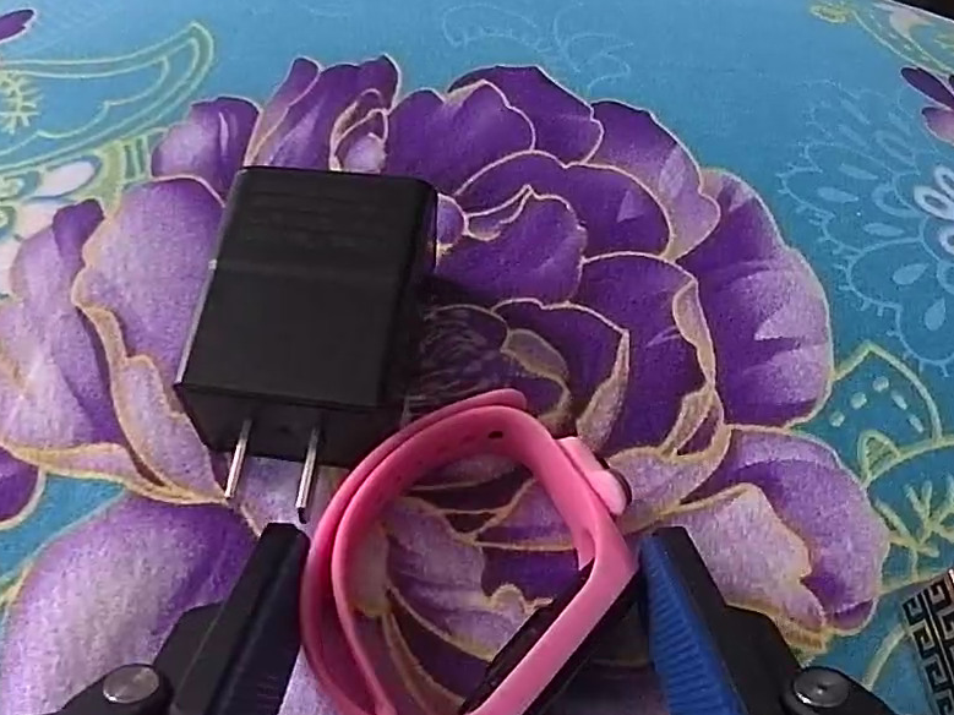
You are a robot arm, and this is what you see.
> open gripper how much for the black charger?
Around 0.040 m
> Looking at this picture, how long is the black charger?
Around 0.056 m
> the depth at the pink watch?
Around 0.126 m
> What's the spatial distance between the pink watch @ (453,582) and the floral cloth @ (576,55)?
Around 0.157 m
